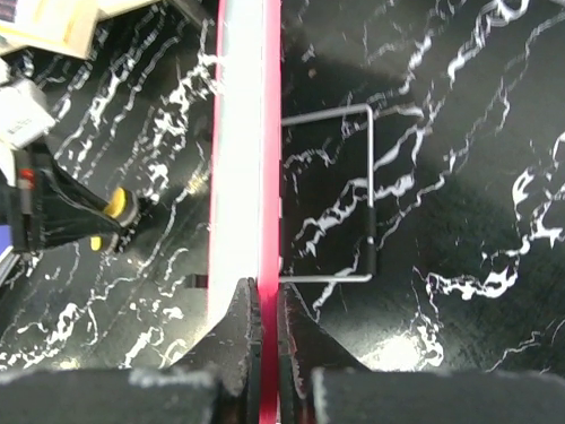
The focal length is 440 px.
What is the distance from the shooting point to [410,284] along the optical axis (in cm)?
35.7

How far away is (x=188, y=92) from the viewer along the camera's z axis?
48.1 centimetres

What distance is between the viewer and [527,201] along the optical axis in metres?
0.335

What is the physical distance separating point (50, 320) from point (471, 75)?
50.8cm

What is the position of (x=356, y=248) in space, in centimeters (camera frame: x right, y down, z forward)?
(6.3, 3.1, 37.9)

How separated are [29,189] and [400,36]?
34.4 cm

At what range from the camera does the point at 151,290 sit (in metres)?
0.456

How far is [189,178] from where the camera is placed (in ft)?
1.514

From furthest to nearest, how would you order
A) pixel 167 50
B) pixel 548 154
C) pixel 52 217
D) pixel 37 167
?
pixel 167 50 → pixel 52 217 → pixel 37 167 → pixel 548 154

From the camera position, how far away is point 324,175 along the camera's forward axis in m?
0.402

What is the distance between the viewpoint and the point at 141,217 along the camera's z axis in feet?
1.566

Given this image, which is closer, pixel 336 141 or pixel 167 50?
pixel 336 141

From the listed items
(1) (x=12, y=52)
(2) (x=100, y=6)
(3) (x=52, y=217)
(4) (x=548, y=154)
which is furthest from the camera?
(1) (x=12, y=52)

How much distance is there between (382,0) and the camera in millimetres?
411

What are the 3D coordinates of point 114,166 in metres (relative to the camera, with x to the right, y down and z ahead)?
(-0.192, -0.051, 0.505)

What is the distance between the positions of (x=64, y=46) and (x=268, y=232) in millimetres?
420

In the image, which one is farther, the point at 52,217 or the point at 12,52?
the point at 12,52

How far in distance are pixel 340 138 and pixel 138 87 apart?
0.255 metres

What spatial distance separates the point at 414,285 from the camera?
35.6cm

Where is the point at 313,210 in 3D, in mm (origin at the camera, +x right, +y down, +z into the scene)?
(28, -1, 401)

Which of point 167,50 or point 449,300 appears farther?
point 167,50

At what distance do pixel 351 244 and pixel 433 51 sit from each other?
17.9 cm

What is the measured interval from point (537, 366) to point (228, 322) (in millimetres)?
299
